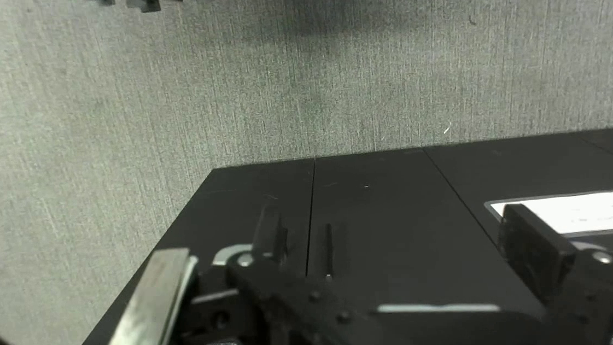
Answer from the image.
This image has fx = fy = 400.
Find the depth of the spot at pixel (435, 89). Give it in feet. Tell me briefly.
Approximately 4.0 feet.

Let me know the depth of the spot at pixel (541, 138). Give it in feet. Tell me briefly.
Around 3.9 feet.

What distance separates the spot at pixel (426, 126) from the camera (feet)? Answer in a sentence.
That's 4.1 feet.

How much extra distance from the camera does the spot at pixel (147, 157) have compared with the spot at pixel (544, 190) (feet)? Answer in a sentence.
I'd say 1.7 feet.

Of the two, the spot at pixel (4, 241) and the spot at pixel (206, 276), which is closest to the camera? Answer in a sentence.
The spot at pixel (206, 276) is closer.

how far apart the spot at pixel (4, 241) and the spot at pixel (541, 138)
Give it in feet. Answer in a sentence.
That's roughly 6.1 feet.

